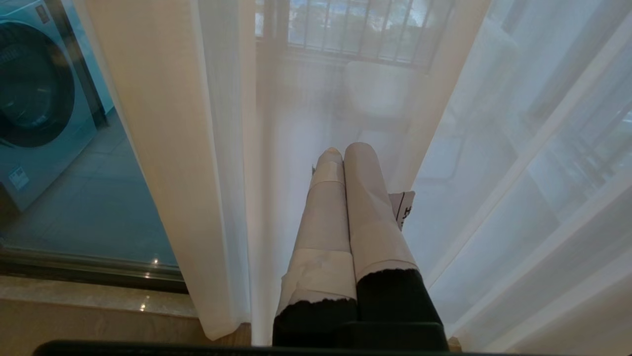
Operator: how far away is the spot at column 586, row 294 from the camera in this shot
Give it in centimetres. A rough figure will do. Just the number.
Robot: 81
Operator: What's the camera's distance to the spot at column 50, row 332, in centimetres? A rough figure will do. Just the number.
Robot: 97
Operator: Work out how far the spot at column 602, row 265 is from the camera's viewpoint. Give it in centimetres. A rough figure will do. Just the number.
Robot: 77
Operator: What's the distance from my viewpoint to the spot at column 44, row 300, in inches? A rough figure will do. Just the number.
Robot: 40
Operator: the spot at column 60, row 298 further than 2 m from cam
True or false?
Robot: false
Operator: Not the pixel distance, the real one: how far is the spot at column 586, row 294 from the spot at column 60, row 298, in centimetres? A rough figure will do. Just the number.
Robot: 156
